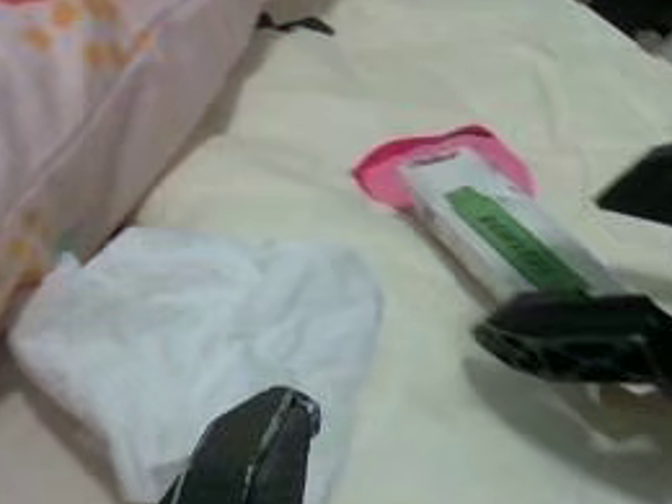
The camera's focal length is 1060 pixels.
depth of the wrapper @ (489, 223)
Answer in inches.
Approximately 14.5 inches.
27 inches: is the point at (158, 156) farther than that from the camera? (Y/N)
N
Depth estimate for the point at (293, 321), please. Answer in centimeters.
Estimated at 32.3 centimeters.
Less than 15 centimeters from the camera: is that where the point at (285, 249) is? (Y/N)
N
